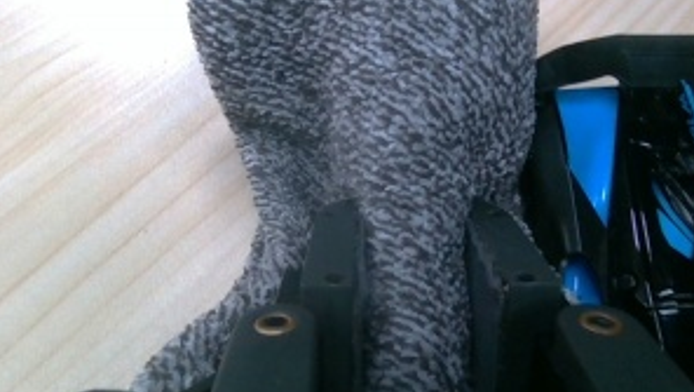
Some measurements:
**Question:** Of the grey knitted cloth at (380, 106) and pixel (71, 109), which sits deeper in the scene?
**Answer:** pixel (71, 109)

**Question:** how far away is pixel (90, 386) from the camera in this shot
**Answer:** roughly 114 millimetres

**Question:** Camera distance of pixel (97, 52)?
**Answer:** roughly 161 millimetres

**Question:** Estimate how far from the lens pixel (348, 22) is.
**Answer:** roughly 85 millimetres

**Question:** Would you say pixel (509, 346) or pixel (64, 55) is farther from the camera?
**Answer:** pixel (64, 55)

